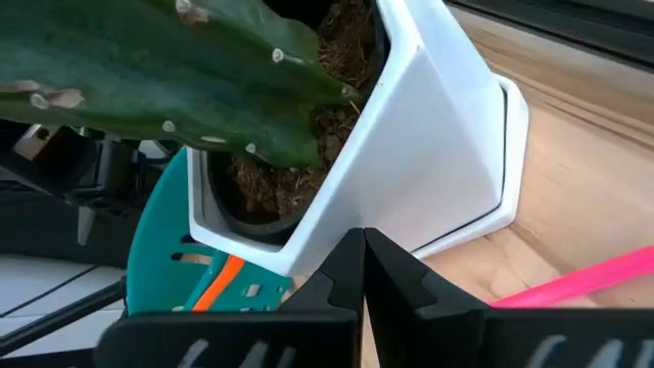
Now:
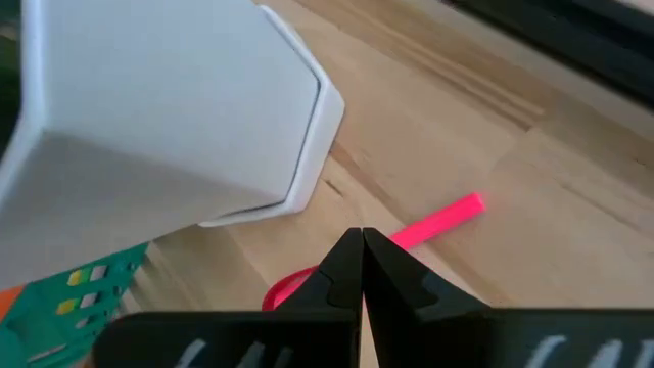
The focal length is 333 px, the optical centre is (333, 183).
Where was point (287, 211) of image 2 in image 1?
[433, 249]
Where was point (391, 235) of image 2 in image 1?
[545, 283]
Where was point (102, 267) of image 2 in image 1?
[256, 286]
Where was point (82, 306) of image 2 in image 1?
hidden
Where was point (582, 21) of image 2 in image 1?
out of view
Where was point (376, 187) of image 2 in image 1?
[526, 233]
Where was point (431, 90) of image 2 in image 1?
[590, 138]
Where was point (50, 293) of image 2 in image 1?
[226, 301]
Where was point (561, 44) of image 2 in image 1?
out of view
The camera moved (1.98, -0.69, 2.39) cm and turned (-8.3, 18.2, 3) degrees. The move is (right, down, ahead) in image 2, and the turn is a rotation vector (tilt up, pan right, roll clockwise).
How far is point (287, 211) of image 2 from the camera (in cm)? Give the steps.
Match in image 1: (433, 249)
Lens distortion: small
With the camera's turn undone = (433, 249) rotated by (8.3, -18.2, -3) degrees = (325, 196)
Shift in x = 325 - 287 = 38 px
Pixels from centre = 325 - 333 = -8 px
Depth = (focal length * move right - pixels from centre * move ahead) / shift = (333 * 1.98 - (-8) * 2.39) / 38 = (659.34 - (-19.12)) / 38 = 678.46 / 38 = 17.9 cm
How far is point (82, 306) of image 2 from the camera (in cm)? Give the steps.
Match in image 1: hidden, so can't triangulate
Estimated depth ~ 23.5 cm
